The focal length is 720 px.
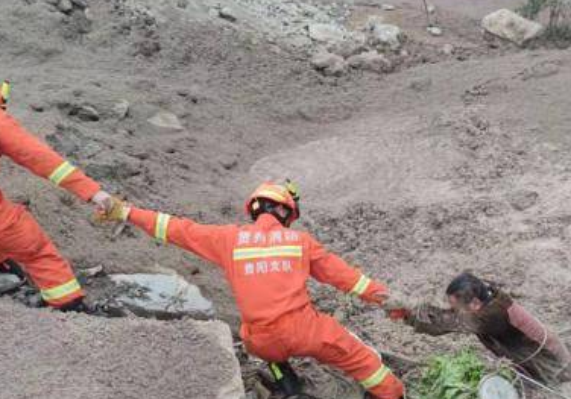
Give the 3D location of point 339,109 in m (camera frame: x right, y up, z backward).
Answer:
(0.66, 1.09, -8.78)

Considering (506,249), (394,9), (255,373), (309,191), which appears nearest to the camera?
(255,373)

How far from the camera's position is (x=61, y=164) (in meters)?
4.16

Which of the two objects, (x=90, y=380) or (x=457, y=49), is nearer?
(x=90, y=380)

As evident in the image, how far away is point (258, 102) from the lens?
889 centimetres

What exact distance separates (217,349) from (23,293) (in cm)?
134

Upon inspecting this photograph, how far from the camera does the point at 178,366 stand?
3.53 metres

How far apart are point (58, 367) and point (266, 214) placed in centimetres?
127

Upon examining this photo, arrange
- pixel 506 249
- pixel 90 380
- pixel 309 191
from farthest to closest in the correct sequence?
pixel 309 191 > pixel 506 249 > pixel 90 380

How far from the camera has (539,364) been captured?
3770 mm

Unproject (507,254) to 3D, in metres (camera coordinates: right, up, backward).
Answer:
(1.61, -0.40, -5.12)

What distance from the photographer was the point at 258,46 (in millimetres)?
9912

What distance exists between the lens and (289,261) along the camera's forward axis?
3686 mm

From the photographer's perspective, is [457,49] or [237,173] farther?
[457,49]

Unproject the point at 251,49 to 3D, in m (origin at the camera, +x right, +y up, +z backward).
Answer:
(-0.45, 2.02, -9.79)

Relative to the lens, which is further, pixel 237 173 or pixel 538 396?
pixel 237 173

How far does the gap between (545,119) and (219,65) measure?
4.23 m

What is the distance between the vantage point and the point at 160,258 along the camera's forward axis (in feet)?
17.3

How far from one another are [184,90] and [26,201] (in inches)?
141

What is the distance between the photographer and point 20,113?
683cm

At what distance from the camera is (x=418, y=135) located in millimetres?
7543

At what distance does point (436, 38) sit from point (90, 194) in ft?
27.3

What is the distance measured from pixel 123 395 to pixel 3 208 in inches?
56.5
